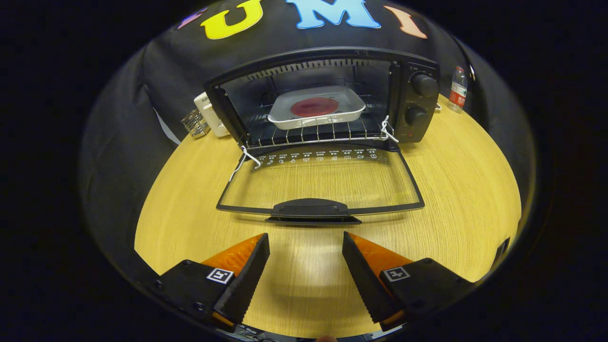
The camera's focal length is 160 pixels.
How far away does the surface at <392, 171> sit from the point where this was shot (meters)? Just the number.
0.21
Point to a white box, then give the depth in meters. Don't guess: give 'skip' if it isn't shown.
<207, 113>, 0.29m
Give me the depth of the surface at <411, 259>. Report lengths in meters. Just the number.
0.13
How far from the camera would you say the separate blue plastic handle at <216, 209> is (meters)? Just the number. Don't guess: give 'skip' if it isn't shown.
skip
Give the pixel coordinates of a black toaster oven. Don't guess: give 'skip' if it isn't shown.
<418, 102>
